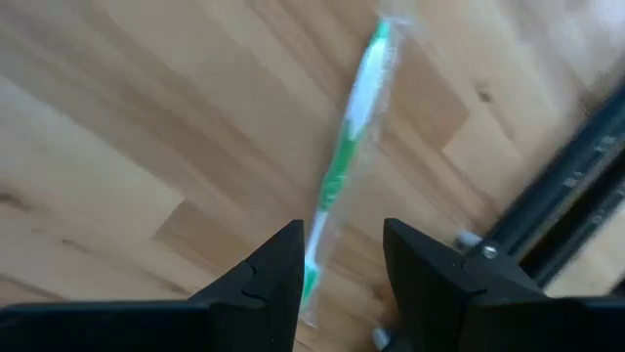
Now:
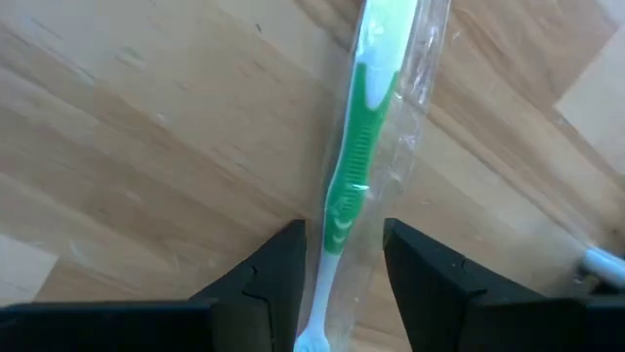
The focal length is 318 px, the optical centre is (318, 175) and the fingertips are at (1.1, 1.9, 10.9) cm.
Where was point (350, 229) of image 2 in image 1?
[334, 199]
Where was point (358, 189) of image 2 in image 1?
[341, 177]
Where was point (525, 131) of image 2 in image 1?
[427, 160]
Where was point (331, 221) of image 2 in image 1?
[324, 193]
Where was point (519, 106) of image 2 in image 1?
[424, 147]
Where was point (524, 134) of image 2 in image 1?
[427, 162]
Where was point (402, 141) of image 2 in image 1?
[362, 156]
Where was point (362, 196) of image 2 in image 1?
[342, 181]
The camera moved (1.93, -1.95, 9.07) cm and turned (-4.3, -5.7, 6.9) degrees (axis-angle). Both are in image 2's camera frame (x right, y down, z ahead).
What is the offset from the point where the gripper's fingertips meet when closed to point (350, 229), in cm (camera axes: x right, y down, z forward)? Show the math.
Same point in image 1: (334, 199)
Lens distortion: small
Without the rotation = (334, 199) rotated by (4.3, 5.7, -6.9) degrees = (367, 171)
Shift in y = 171 - 229 = -58 px
Pixels from centre = 171 - 175 = -4 px
Depth = (focal length · move down - pixels from centre · move ahead) / shift = (318 · (-1.95) - (-4) · 9.07) / (-58) = (-620.1 - (-36.28)) / (-58) = -583.82 / (-58) = 10.1 cm
Right of the camera = (x - centre x) · depth / focal length = (350 - 318) · 10.1 / 318 = 1.0 cm
Down from the camera = (y - centre y) · depth / focal length = (229 - 175) · 10.1 / 318 = 1.7 cm
Offset = (right, down, depth) - fingertips = (1.0, 1.7, 10.1) - (1.1, 1.9, 10.9) = (-0.1, -0.2, -0.8) cm
Would closing now pinch that exact spot? yes
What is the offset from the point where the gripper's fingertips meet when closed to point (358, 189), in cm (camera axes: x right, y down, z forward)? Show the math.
Same point in image 1: (341, 177)
Lens distortion: small
Without the rotation = (341, 177) rotated by (4.3, 5.7, -6.9) degrees = (372, 148)
Shift in y = 148 - 189 = -41 px
Pixels from centre = 148 - 175 = -27 px
Depth = (focal length · move down - pixels from centre · move ahead) / shift = (318 · (-1.95) - (-27) · 9.07) / (-41) = (-620.1 - (-244.89)) / (-41) = -375.21 / (-41) = 9.2 cm
Right of the camera = (x - centre x) · depth / focal length = (358 - 318) · 9.2 / 318 = 1.2 cm
Down from the camera = (y - centre y) · depth / focal length = (189 - 175) · 9.2 / 318 = 0.4 cm
Offset = (right, down, depth) - fingertips = (1.2, 0.4, 9.2) - (1.1, 1.9, 10.9) = (0.1, -1.5, -1.7) cm
Would closing now pinch that exact spot? no
